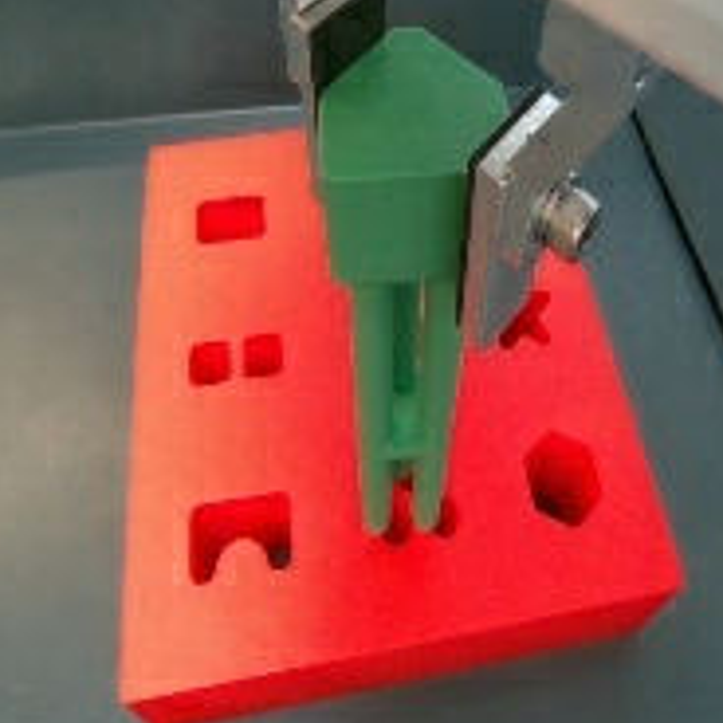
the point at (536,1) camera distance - 41.3 cm
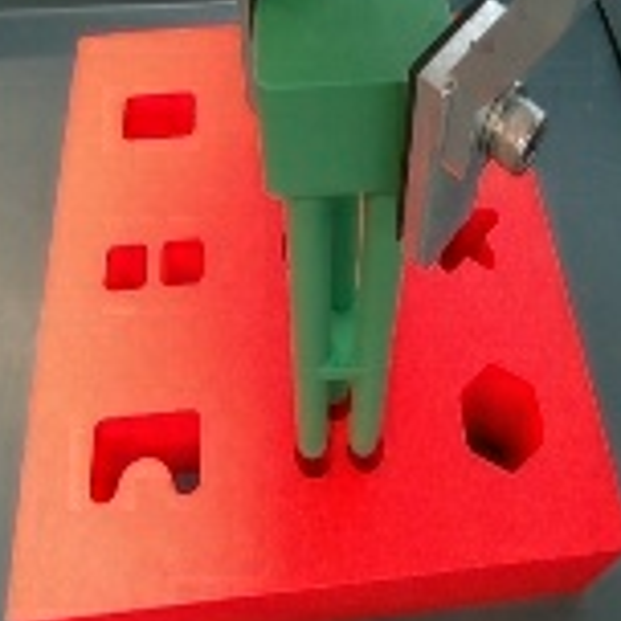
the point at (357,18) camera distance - 12.9 cm
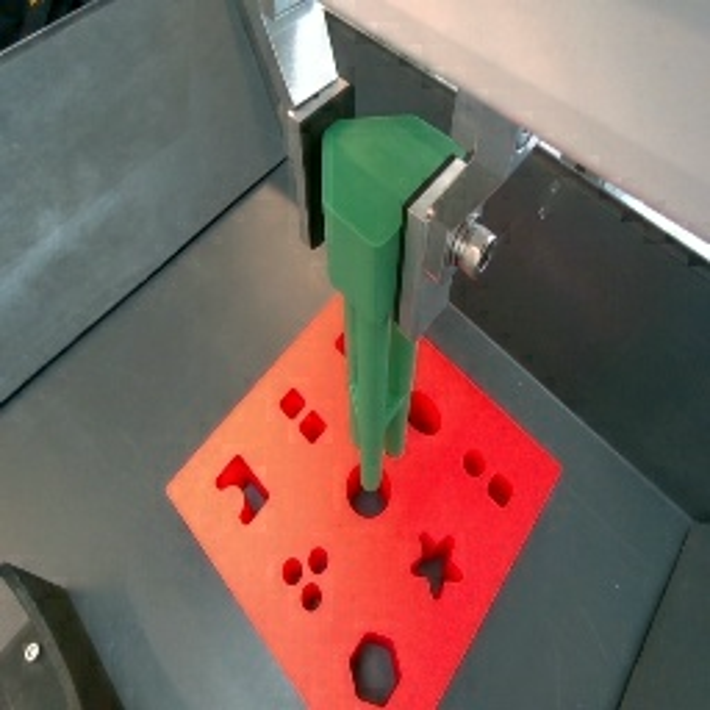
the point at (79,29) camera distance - 43.3 cm
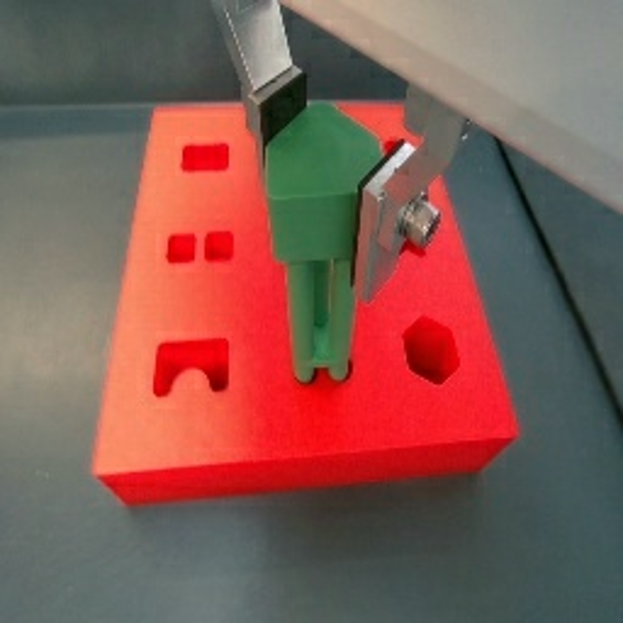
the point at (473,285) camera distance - 24.8 cm
